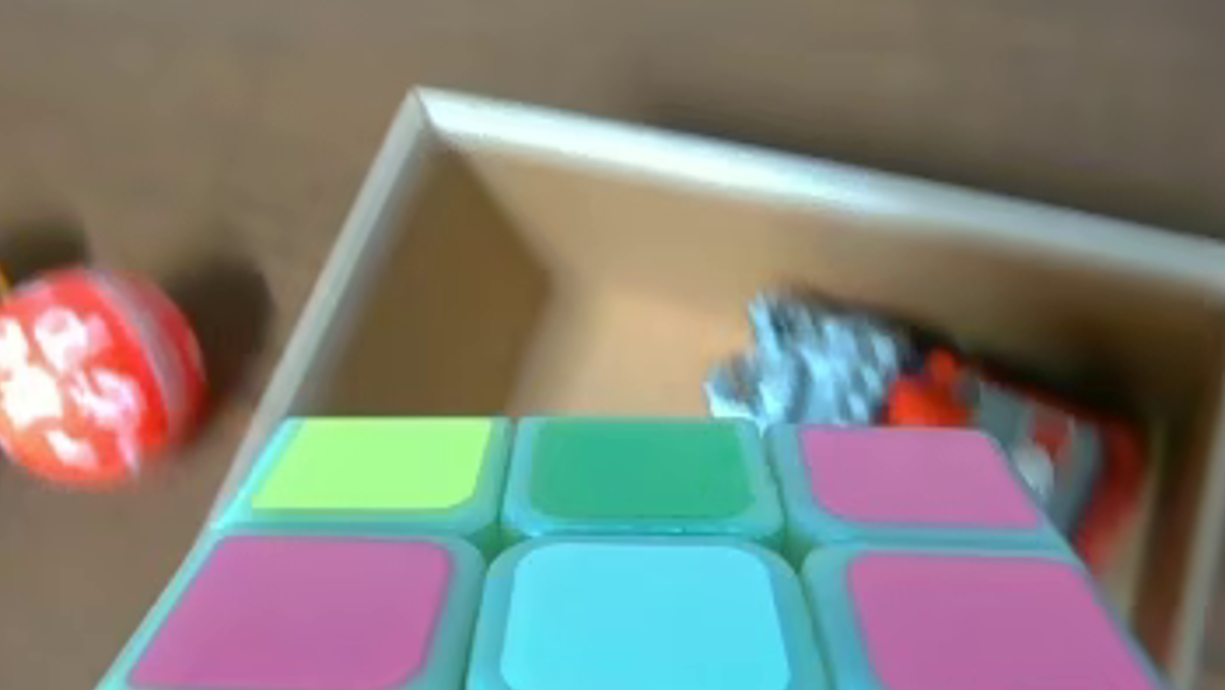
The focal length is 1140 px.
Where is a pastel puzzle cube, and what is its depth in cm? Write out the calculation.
Position in the image: (649, 632)
Edge pixels: (478, 637), (818, 645)
Size in the image = √((818 - 478)² + (645 - 637)²) = 340 px
Real size ≈ 2.3 cm
Distance from the camera = focal length · real size / size in the image = 1140 · 2.3 / 340 = 7.7 cm
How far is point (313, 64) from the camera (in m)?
0.42
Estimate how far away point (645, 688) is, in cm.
7.2
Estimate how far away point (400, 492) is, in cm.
9.1
